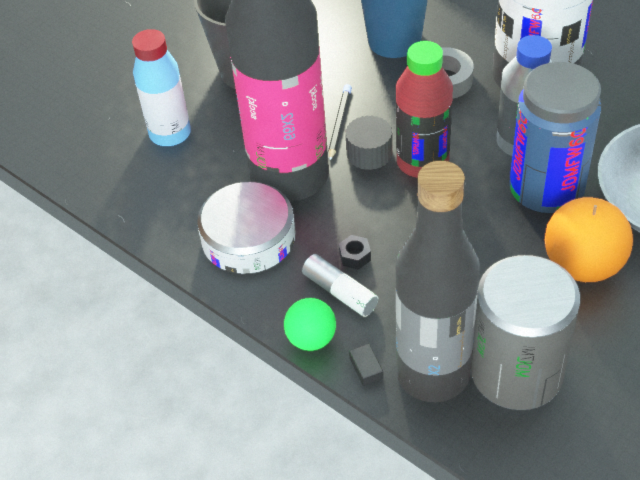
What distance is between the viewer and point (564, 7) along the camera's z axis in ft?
3.210

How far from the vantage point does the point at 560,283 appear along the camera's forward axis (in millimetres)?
788

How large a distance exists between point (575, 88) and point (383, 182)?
8.12 inches

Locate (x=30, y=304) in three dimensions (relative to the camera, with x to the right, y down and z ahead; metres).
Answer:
(-0.515, 0.115, 1.913)

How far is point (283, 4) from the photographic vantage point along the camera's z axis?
0.847 meters

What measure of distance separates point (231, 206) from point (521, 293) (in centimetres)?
29.2

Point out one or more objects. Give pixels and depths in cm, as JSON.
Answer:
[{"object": "pencil", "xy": [339, 121], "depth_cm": 105.5}, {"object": "nut", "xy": [355, 245], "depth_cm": 95.6}]

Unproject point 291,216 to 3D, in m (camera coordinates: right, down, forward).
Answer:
(-0.025, -0.021, 0.948)

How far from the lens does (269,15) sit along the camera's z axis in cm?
84.8

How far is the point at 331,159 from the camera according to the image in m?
1.034

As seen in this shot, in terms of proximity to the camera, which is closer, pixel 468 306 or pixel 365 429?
pixel 468 306

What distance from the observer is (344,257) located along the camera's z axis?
37.01 inches

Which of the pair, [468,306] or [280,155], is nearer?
[468,306]

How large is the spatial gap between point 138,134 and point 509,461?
1.620ft

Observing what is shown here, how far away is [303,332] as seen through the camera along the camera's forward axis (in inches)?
34.11

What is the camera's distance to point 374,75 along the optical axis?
43.55 inches

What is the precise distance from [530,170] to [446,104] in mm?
94

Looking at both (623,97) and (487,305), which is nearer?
(487,305)
